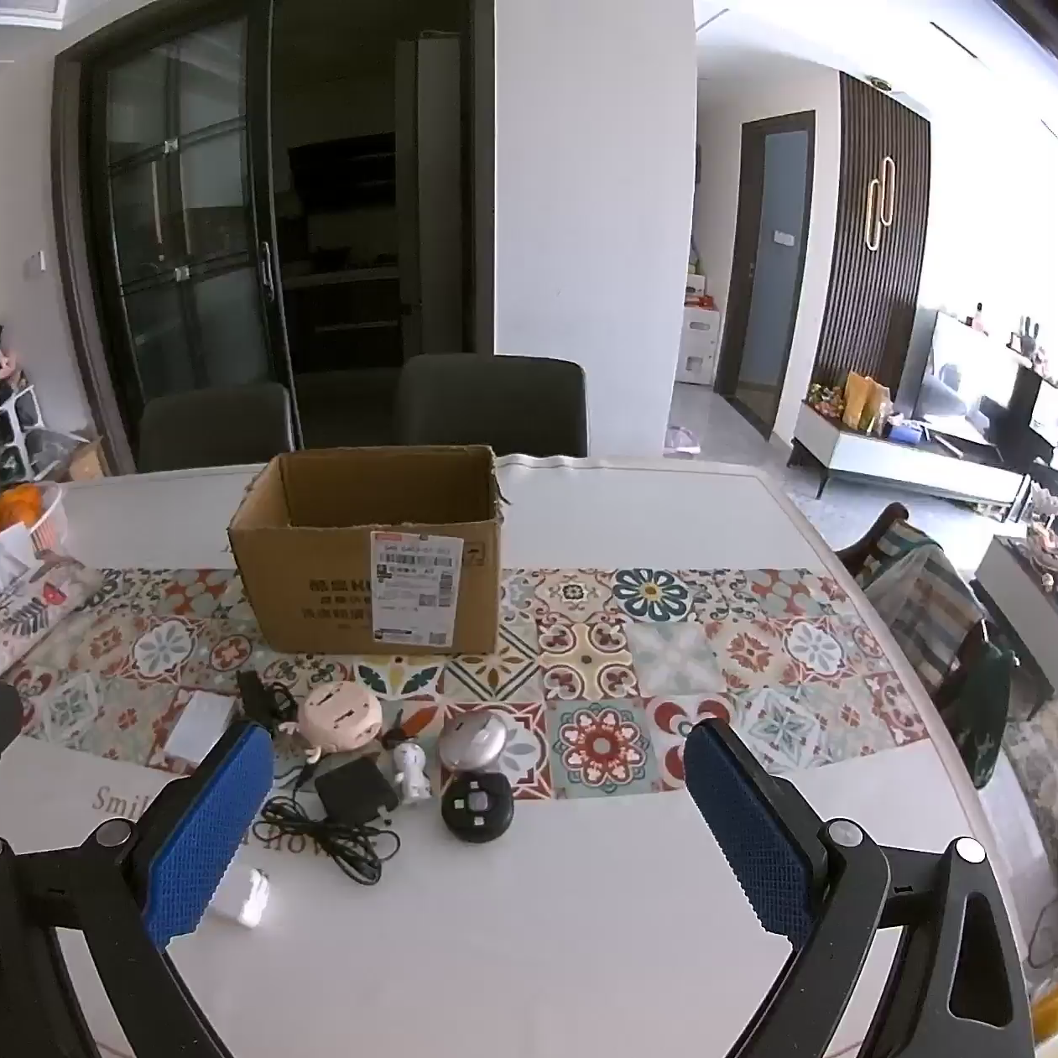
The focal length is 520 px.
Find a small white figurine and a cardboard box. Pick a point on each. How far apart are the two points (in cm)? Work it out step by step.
Small white figurine: at (408, 759), depth ≈ 38.5 cm
Cardboard box: at (324, 570), depth ≈ 43.0 cm
Offset across the image ≈ 16.7 cm
Depth offset = 43.0 − 38.5 = 4.5 cm
Straight-line distance = √(offset across the image² + depth offset²) = √(16.7² + 4.5²) = 17.3 cm
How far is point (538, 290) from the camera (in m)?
1.386
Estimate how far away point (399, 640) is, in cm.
48.7
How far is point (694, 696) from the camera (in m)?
0.457
